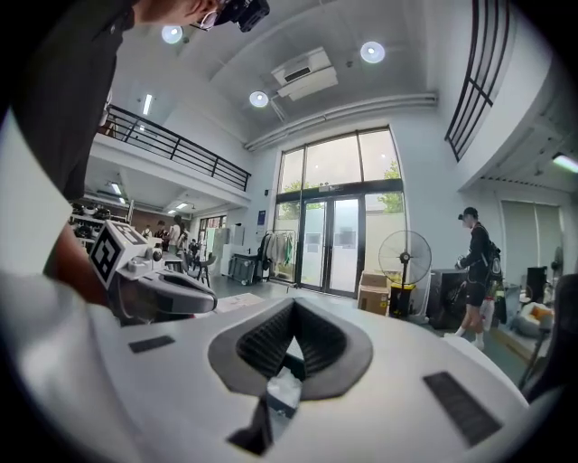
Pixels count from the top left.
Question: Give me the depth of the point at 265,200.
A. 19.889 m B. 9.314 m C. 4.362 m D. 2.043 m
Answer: C. 4.362 m

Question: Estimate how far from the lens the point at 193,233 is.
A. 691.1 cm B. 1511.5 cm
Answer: A. 691.1 cm

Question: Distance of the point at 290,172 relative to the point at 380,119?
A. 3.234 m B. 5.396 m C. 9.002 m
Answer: A. 3.234 m

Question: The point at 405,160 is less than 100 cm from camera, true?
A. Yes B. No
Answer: B. No

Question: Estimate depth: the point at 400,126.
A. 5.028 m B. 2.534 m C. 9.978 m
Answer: B. 2.534 m

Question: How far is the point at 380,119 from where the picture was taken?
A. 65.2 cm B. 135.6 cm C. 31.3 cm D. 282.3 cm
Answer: D. 282.3 cm

